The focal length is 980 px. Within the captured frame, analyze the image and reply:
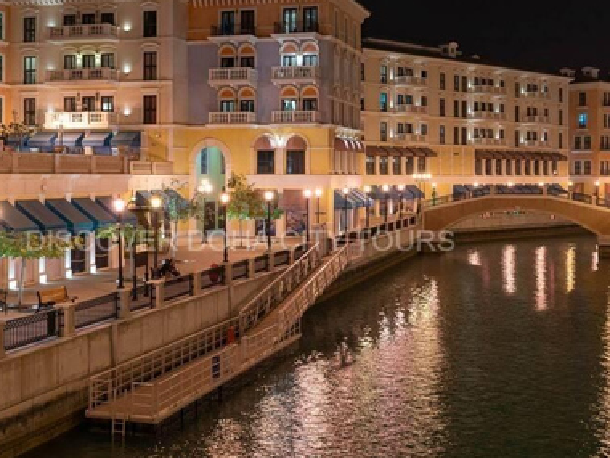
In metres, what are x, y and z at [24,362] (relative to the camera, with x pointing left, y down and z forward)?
(6.86, 3.25, 24.07)

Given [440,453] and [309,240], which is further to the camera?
[309,240]

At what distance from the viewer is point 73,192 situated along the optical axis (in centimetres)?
4346

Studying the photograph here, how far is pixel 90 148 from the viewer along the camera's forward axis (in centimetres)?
6442

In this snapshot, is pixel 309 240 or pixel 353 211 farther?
pixel 353 211

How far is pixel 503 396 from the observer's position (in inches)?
1242

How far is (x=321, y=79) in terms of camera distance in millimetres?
67864

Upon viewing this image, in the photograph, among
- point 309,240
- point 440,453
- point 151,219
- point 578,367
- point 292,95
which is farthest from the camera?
point 292,95

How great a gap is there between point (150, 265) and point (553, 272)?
106 ft

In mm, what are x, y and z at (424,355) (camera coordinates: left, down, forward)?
(-4561, 4833, 38221)

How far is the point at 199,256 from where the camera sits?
52714 millimetres

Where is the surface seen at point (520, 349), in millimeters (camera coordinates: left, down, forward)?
(-8515, 4732, 39574)

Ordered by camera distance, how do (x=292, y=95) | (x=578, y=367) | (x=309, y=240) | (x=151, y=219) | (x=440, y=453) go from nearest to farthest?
(x=440, y=453), (x=578, y=367), (x=151, y=219), (x=309, y=240), (x=292, y=95)

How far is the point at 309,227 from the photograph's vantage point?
202 ft

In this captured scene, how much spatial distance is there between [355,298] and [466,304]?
630 centimetres

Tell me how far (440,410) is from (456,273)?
38.0 metres

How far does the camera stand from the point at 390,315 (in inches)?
1926

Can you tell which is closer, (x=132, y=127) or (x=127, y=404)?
(x=127, y=404)

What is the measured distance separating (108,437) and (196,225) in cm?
4109

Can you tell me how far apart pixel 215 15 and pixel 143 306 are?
4049cm

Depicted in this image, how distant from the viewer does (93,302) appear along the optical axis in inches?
1143

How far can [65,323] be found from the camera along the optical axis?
1047 inches

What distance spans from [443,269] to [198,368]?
1687 inches
